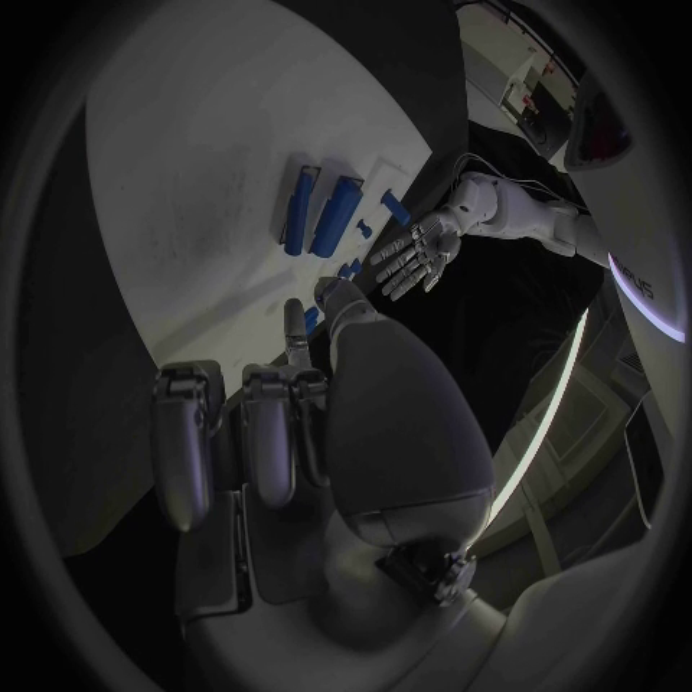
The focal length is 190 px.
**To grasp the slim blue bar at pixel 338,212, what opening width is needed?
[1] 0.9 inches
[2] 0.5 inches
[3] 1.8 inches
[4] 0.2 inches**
1

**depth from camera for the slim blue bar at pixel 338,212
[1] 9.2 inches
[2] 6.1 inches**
2

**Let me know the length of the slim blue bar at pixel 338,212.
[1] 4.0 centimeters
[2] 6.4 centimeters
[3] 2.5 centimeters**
2

